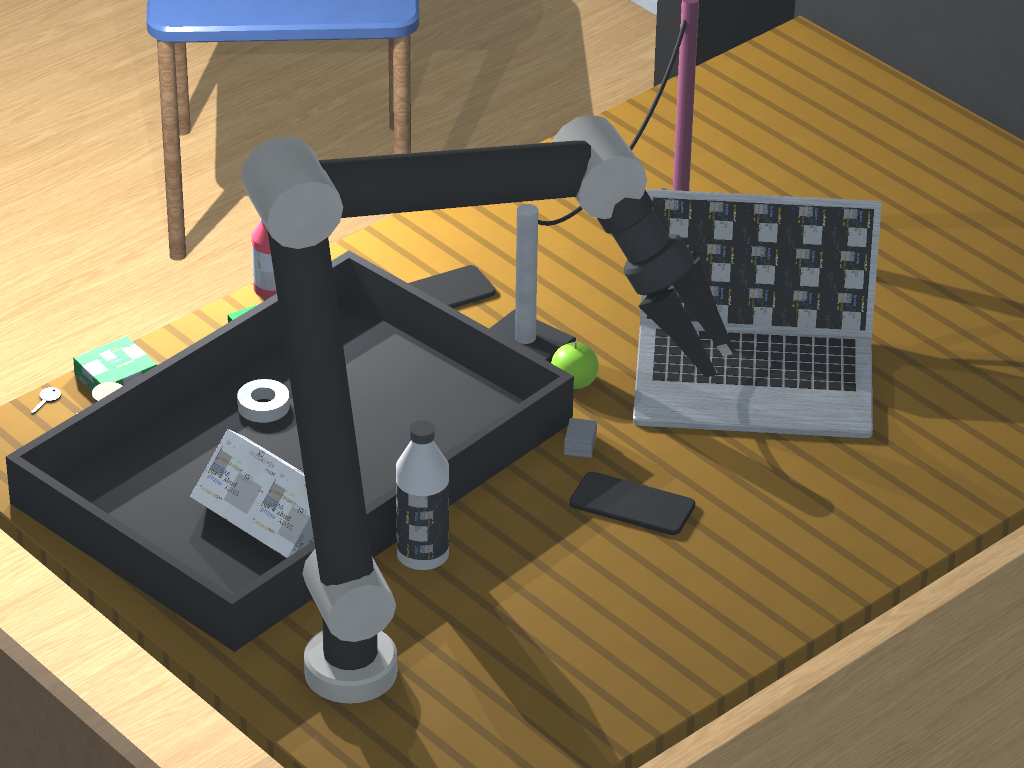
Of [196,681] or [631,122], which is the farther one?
[631,122]

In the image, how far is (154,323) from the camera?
18.667 feet

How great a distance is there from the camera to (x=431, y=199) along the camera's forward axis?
3712 millimetres

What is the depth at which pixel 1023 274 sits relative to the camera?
470.9 cm

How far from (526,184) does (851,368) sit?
0.86 metres

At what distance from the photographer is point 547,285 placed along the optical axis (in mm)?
4676

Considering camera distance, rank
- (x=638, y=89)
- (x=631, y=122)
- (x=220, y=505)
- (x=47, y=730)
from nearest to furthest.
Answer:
(x=47, y=730) < (x=220, y=505) < (x=631, y=122) < (x=638, y=89)

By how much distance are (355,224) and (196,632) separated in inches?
74.63

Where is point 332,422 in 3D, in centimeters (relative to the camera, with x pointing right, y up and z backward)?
(-19.6, -4.2, -378.2)

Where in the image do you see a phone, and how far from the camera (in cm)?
(632, 503), 430.1 cm

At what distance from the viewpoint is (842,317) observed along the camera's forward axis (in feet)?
14.98

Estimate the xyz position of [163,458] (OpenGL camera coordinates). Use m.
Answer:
(-0.439, -0.094, -4.368)

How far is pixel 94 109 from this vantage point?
6193 mm

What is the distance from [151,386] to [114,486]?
0.484 feet

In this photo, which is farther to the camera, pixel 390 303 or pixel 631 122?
pixel 631 122

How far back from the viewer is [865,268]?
14.889ft

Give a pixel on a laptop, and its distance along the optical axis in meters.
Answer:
(772,317), 4.571 meters

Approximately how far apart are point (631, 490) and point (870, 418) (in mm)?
342

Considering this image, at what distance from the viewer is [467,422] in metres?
4.43
